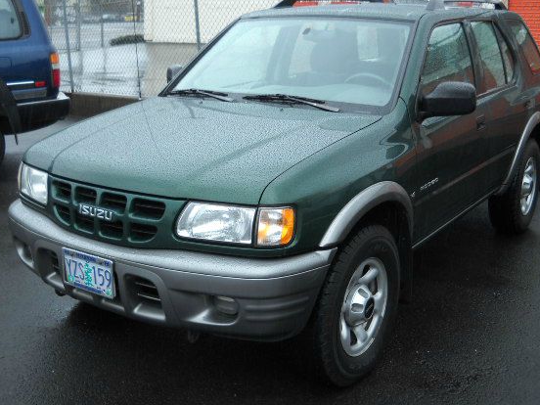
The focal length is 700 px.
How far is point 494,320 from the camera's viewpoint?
4023 millimetres

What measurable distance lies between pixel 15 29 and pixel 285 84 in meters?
4.27

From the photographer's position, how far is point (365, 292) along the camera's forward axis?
10.7 feet

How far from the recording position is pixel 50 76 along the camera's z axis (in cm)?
730

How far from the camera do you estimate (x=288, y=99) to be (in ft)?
12.3

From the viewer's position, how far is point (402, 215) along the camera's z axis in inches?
136

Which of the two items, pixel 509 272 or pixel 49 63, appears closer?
pixel 509 272

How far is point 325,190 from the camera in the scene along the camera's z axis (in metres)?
2.90

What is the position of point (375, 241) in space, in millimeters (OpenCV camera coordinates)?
(475, 175, 3167)

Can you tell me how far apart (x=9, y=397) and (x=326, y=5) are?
9.62ft

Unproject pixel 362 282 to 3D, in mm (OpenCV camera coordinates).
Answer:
(425, 366, 3220)

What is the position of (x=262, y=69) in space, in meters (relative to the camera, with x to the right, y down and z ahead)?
(-0.04, -0.78, 4.12)

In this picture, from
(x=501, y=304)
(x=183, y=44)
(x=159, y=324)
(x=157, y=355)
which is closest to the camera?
(x=159, y=324)

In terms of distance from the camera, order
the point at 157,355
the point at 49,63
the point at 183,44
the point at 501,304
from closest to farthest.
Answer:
the point at 157,355, the point at 501,304, the point at 49,63, the point at 183,44

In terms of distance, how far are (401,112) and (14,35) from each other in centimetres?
497

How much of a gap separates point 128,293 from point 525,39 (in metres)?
3.83

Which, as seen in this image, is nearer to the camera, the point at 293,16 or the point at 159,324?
the point at 159,324

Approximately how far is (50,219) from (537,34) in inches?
639

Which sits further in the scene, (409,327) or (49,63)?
(49,63)

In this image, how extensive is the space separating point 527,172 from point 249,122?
2847 mm

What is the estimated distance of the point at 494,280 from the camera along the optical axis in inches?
182

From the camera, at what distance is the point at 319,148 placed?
3079 millimetres

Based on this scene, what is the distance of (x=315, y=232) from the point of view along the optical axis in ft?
9.37
